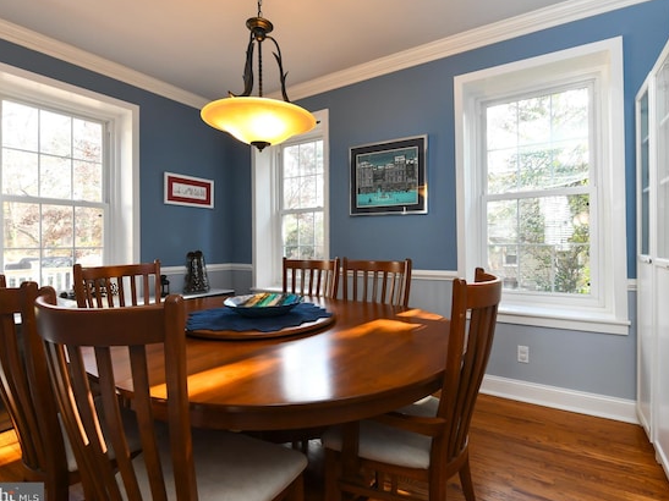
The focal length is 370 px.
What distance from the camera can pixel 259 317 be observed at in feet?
5.53

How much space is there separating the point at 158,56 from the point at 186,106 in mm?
696

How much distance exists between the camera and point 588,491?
154 centimetres

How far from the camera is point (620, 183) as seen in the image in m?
2.15

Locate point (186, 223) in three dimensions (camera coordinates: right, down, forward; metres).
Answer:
(-1.44, -0.27, 3.65)

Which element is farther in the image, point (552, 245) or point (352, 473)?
point (552, 245)

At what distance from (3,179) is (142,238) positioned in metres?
0.98

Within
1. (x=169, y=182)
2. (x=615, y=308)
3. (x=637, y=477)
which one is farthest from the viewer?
(x=169, y=182)

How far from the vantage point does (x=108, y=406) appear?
0.74 metres

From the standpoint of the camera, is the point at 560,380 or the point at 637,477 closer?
the point at 637,477

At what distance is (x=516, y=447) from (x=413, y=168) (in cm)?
198

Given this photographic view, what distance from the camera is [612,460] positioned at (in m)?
1.75

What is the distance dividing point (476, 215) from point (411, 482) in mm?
1883

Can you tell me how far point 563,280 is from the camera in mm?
2491

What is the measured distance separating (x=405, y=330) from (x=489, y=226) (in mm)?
1654

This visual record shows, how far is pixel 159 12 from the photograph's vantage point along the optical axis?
2396 mm

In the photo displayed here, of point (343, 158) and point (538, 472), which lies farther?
point (343, 158)

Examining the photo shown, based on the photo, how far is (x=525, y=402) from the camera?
241 cm

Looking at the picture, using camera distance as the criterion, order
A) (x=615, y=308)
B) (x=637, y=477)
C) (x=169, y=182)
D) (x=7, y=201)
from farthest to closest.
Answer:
(x=169, y=182)
(x=7, y=201)
(x=615, y=308)
(x=637, y=477)

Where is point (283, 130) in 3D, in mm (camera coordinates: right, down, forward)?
(-238, -565, 1732)

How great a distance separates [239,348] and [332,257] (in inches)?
83.7

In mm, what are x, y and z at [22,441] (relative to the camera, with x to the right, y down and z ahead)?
(-927, 570, 1145)

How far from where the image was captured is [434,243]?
282 cm
